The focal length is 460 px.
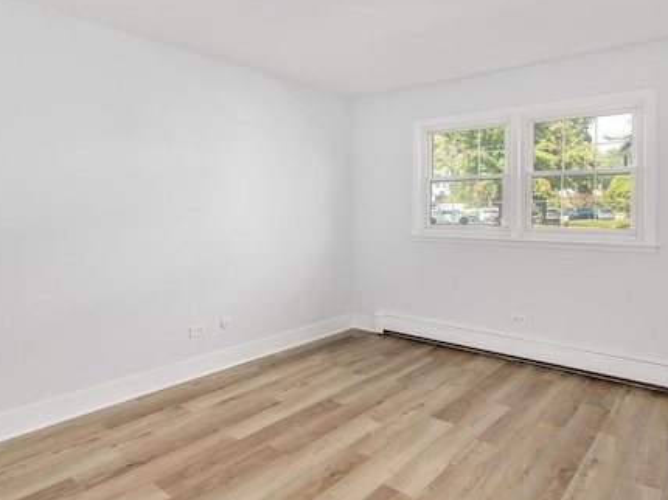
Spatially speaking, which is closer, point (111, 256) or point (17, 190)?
point (17, 190)

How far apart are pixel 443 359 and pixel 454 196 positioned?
1599 millimetres

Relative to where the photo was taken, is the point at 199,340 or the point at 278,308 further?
the point at 278,308

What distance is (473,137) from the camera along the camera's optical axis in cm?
456

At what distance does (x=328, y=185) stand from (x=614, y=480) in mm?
3376

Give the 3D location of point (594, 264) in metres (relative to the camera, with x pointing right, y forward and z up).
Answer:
(2.07, 3.95, -0.10)

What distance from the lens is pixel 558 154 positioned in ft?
13.5

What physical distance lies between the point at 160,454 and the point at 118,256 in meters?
1.33

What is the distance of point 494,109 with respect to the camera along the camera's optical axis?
14.1 ft

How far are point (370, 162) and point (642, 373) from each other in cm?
300

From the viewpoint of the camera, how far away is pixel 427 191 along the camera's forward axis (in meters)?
4.87

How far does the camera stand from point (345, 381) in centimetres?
372

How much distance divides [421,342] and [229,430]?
2503mm

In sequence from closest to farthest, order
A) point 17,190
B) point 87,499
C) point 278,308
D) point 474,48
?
1. point 87,499
2. point 17,190
3. point 474,48
4. point 278,308

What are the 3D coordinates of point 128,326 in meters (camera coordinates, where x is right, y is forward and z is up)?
(-1.48, 3.18, -0.54)

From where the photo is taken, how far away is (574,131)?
4.03 m

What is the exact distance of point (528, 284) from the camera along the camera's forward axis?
14.0 feet

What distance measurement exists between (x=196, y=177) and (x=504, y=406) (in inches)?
110

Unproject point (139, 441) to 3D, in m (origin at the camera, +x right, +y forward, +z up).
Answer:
(-1.14, 2.65, -1.11)

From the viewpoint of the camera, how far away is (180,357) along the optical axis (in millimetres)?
3549

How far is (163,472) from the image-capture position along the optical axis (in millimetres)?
2362

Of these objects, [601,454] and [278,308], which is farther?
[278,308]

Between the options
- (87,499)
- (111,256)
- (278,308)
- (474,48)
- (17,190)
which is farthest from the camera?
(278,308)
